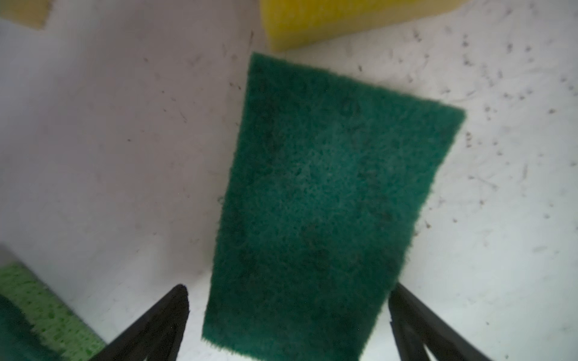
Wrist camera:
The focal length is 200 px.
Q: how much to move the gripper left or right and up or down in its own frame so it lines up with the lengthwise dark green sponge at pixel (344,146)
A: 2.0cm right / 6.5cm up
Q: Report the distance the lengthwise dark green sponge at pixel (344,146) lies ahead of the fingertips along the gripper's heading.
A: 0.6cm
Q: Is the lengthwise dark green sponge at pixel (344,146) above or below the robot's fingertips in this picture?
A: above
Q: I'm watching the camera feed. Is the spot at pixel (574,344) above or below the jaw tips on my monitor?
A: below
